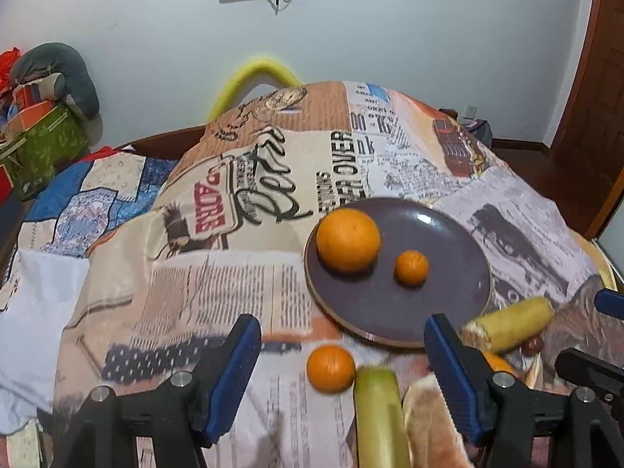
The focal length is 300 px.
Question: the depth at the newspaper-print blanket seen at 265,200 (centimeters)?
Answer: About 39.4 centimeters

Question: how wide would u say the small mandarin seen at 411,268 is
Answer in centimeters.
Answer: About 3.5 centimeters

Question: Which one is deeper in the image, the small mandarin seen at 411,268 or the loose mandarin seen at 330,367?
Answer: The small mandarin

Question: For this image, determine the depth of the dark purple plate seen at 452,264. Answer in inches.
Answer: About 12.4 inches

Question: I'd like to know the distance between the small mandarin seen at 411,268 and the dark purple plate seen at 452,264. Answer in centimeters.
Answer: About 6.2 centimeters

